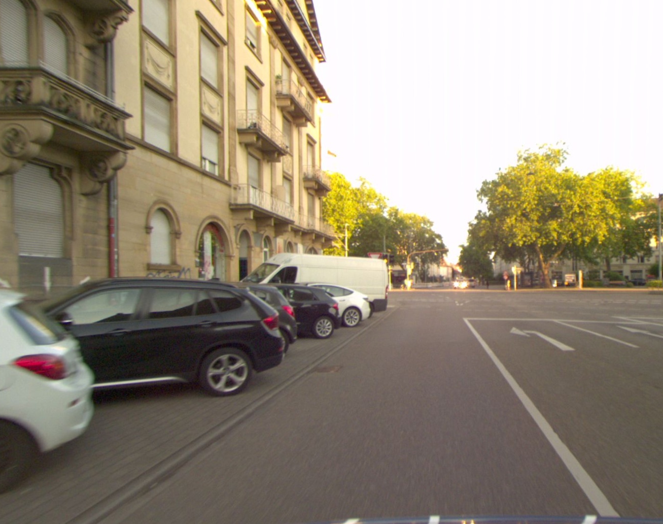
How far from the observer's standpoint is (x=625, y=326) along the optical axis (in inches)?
532

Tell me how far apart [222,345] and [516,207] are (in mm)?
56645

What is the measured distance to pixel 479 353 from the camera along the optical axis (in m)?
9.78

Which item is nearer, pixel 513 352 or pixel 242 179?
pixel 513 352

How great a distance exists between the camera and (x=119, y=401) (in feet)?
20.1

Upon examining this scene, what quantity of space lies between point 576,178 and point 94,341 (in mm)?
61434

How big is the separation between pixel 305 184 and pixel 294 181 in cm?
205

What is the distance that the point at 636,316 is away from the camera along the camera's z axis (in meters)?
16.9

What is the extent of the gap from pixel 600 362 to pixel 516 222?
54252 mm

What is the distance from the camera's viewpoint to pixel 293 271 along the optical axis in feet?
56.5

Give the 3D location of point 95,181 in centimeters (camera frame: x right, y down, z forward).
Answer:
(-553, -196, 1321)

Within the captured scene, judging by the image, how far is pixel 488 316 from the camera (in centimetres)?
1825

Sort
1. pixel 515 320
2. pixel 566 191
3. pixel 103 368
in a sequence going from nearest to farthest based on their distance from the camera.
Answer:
1. pixel 103 368
2. pixel 515 320
3. pixel 566 191

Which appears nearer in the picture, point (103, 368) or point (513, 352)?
point (103, 368)

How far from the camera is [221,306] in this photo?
6.71 meters

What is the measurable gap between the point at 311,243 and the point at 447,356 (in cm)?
2436

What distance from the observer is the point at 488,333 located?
42.2 feet

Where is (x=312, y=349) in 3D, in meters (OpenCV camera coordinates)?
(-0.31, 2.12, 11.50)

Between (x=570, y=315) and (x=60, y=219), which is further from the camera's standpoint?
(x=570, y=315)

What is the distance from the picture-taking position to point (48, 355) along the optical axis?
454 cm

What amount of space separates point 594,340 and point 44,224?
13.4 m

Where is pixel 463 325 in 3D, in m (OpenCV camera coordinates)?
(4.72, 2.22, 15.43)

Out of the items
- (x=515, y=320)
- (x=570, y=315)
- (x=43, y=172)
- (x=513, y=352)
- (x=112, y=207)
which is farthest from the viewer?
(x=570, y=315)
